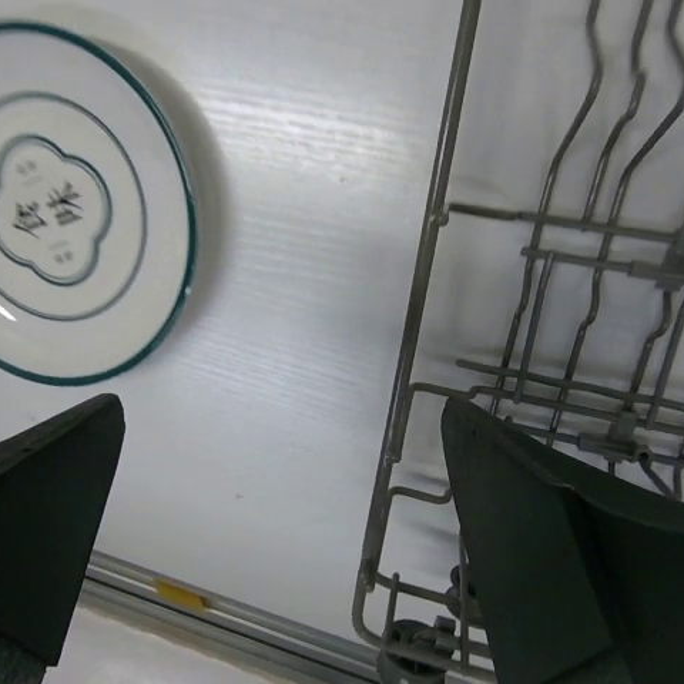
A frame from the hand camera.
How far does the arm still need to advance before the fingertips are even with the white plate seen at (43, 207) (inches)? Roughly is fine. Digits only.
6
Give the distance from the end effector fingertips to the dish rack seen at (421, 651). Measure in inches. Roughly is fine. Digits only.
5
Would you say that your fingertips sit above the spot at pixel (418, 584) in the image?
yes
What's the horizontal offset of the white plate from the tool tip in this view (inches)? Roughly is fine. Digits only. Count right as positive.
-5
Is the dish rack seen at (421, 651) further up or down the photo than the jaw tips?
down
